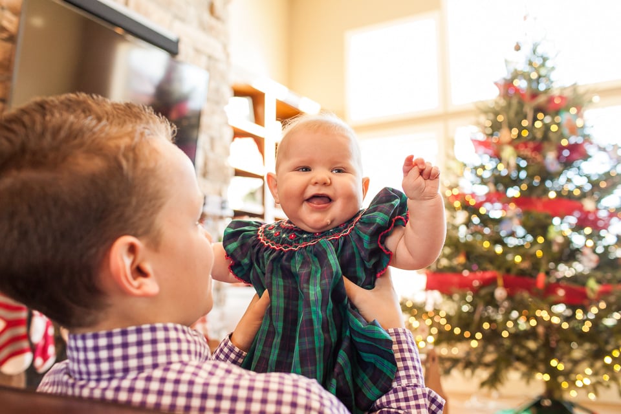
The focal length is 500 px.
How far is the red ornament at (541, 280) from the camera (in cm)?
302.0
